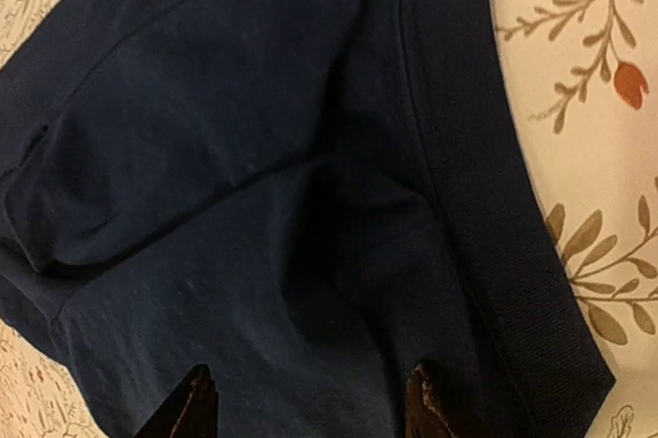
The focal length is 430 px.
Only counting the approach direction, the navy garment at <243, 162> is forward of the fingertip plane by 52 mm.
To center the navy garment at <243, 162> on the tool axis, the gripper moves 19 mm left and 35 mm up.
